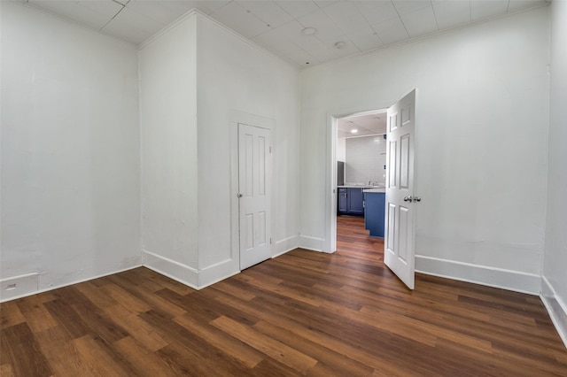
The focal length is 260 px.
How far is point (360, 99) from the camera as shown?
385 cm

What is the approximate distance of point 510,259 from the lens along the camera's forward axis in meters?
2.88

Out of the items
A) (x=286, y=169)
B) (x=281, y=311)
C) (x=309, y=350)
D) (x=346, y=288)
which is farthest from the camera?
(x=286, y=169)

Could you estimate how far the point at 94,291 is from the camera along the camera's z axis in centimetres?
281

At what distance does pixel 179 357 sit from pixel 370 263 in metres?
2.75

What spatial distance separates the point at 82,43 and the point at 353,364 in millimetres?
4263

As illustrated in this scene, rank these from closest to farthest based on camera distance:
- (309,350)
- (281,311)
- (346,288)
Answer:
(309,350) < (281,311) < (346,288)

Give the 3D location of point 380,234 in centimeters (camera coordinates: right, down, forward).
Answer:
(197, 94, 521)

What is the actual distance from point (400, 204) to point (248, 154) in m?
2.05

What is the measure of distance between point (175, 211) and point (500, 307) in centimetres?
358

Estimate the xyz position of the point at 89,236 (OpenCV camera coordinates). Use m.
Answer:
(-2.37, 0.59, 3.14)

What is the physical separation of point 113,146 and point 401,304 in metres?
3.84

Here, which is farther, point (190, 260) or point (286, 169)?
point (286, 169)

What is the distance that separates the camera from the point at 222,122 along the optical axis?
315cm

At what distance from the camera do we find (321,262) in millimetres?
3748

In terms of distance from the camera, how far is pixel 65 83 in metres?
2.93

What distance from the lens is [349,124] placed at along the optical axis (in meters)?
7.11

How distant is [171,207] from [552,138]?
4.19m

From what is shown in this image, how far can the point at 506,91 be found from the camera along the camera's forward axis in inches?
113

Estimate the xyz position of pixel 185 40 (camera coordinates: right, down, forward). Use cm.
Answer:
(-111, -169, 293)

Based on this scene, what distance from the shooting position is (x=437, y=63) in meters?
3.24

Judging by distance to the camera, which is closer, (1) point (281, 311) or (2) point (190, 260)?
(1) point (281, 311)
